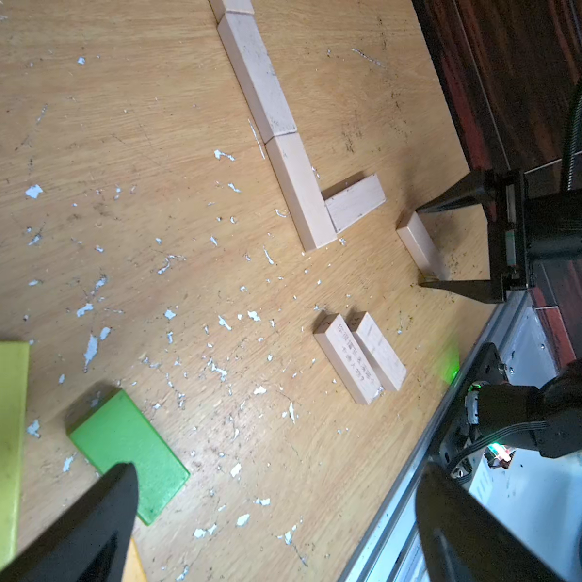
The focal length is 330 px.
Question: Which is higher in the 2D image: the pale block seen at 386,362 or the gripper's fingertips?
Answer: the pale block seen at 386,362

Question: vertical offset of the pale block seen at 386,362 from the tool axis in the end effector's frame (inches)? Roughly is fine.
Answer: down by 4

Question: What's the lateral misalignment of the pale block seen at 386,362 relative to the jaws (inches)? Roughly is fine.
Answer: right by 4

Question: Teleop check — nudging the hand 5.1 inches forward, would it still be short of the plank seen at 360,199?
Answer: yes

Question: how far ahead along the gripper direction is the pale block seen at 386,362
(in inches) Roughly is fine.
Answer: 7

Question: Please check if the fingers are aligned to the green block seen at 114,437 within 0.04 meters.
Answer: no

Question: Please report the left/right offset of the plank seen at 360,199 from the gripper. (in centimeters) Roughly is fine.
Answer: right by 9

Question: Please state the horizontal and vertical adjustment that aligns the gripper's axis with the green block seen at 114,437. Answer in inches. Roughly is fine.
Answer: left by 3 / down by 2

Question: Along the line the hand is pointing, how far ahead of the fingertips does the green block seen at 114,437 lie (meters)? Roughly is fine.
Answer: 0.05

